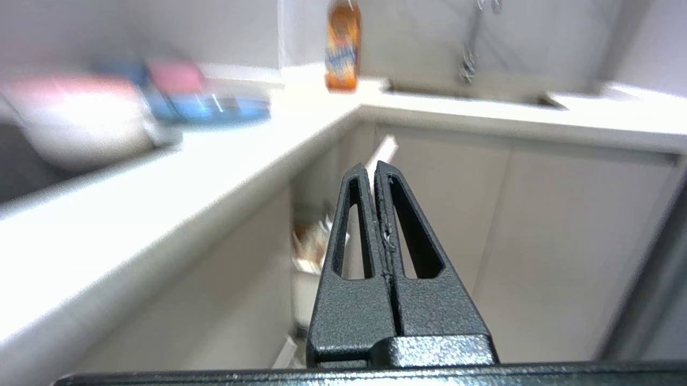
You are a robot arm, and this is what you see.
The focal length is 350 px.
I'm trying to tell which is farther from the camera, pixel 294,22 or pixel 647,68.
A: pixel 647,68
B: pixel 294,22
A

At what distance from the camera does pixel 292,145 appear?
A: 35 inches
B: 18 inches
B

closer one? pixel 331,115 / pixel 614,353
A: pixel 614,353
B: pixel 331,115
B

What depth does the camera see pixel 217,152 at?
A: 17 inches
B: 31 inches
A

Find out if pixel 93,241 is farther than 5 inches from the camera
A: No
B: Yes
B

